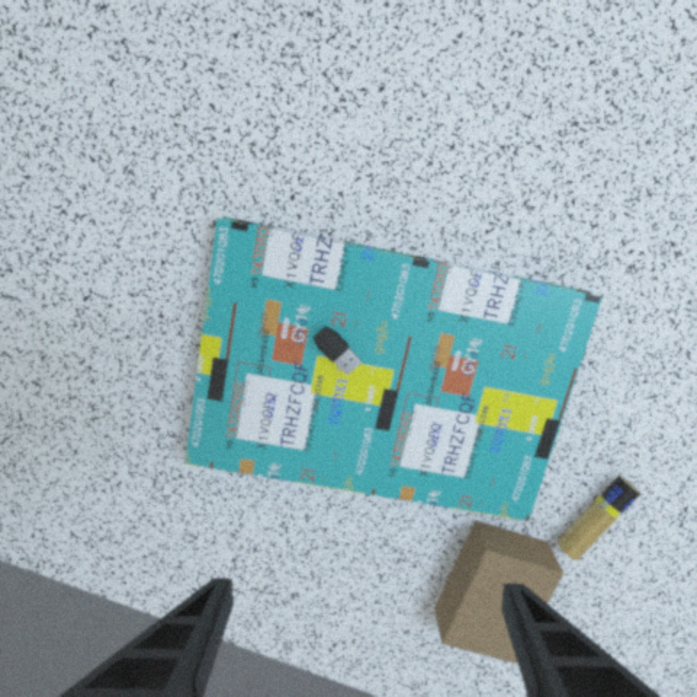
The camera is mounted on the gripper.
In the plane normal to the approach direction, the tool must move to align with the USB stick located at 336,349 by 21 millimetres to the left and 7 millimetres up.
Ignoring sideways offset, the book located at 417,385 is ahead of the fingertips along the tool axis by 221 millimetres.
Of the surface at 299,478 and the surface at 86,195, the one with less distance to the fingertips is the surface at 299,478.
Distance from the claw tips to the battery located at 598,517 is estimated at 300 millimetres.
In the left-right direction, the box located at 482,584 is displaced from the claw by 74 millimetres to the right.
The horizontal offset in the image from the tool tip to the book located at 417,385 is 29 millimetres to the right.
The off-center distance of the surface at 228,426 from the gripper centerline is 90 millimetres to the left.
